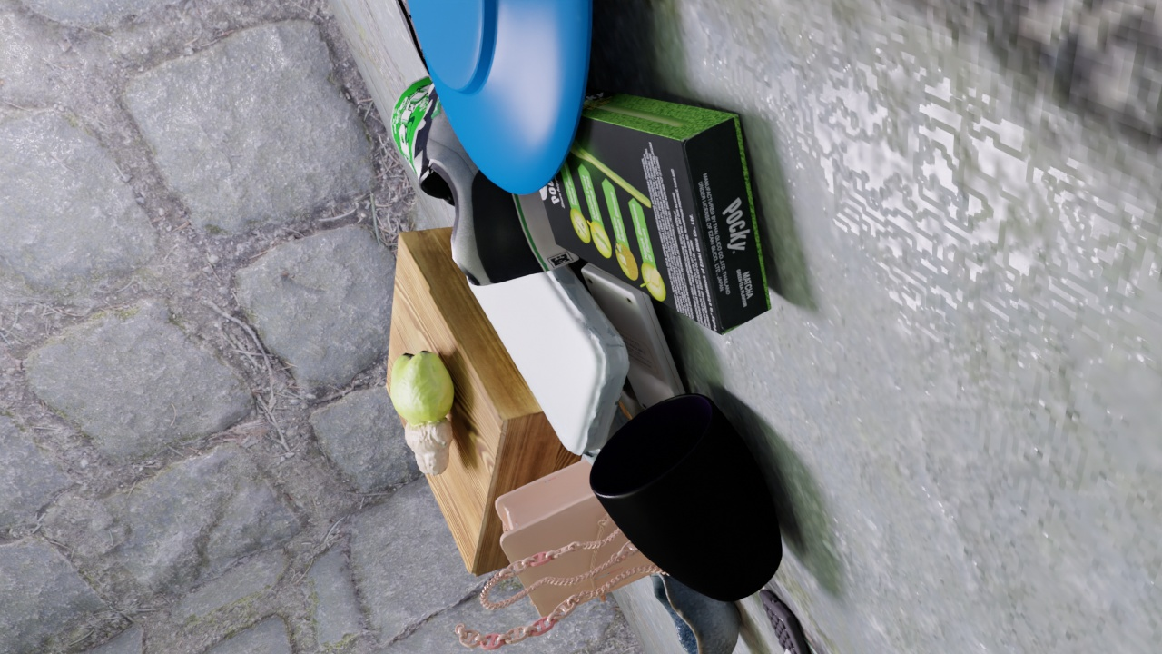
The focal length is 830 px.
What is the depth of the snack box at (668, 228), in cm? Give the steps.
Endpoints: (713, 109), (713, 331)
True size ≈ 9.8 cm
Apparent size = 331 - 109 = 222 px
Distance = focal length · true size / apparent size = 830 · 9.8 / 222 = 36.6 cm
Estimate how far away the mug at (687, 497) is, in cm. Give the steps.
Endpoints: (632, 419), (760, 590)
True size ≈ 12.5 cm
Apparent size = √((760 - 632)² + (590 - 419)²) = 214 px
Distance = focal length · true size / apparent size = 830 · 12.5 / 214 = 48.5 cm
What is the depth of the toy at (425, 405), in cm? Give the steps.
Endpoints: (403, 353), (444, 470)
True size ≈ 11.4 cm
Apparent size = √((444 - 403)² + (470 - 353)²) = 124 px
Distance = focal length · true size / apparent size = 830 · 11.4 / 124 = 76.3 cm
